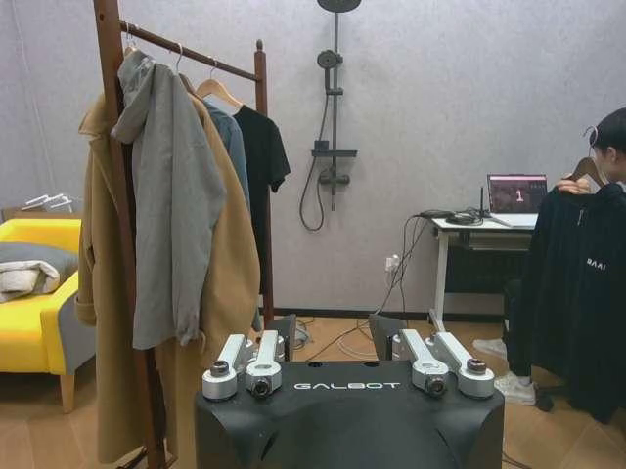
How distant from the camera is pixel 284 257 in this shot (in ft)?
8.096

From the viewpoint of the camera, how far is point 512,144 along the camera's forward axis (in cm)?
220.9

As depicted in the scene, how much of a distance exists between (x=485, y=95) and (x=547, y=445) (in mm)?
1848

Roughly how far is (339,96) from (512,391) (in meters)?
1.832

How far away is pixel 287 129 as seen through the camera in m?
2.252

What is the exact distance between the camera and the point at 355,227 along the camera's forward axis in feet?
7.774

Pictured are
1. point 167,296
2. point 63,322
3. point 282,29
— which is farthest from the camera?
point 282,29

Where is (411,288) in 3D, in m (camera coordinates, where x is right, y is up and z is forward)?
(0.713, -0.400, 2.444)

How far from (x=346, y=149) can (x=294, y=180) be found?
1.270 ft

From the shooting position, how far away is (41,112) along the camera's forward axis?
92.75 inches

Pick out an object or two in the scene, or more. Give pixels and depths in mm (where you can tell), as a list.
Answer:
- clothes rack (120,171): 883 mm
- garment (575,292)

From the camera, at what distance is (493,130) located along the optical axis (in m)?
2.194

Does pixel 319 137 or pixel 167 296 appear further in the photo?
pixel 319 137

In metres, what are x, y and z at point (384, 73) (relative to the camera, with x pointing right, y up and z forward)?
(0.469, 0.954, 2.151)

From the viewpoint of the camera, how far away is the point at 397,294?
2.467 m

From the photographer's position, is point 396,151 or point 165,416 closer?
point 165,416

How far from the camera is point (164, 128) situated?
0.766 m

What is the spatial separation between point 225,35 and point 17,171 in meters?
1.641
